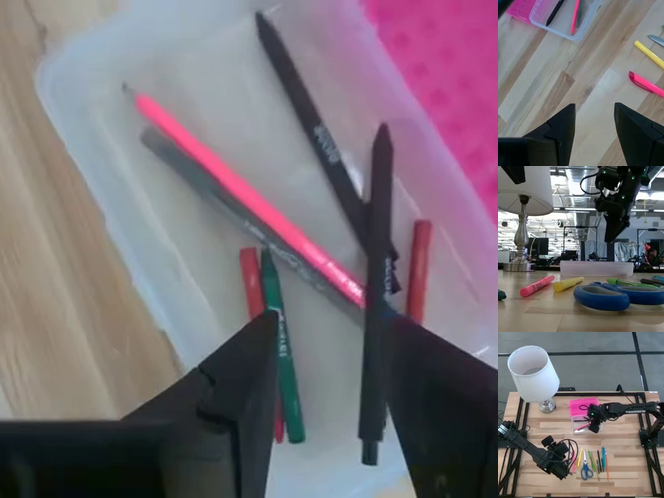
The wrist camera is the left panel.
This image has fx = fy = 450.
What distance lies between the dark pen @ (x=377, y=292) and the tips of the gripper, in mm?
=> 92 millimeters.
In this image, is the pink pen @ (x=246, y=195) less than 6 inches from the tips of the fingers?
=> Yes.
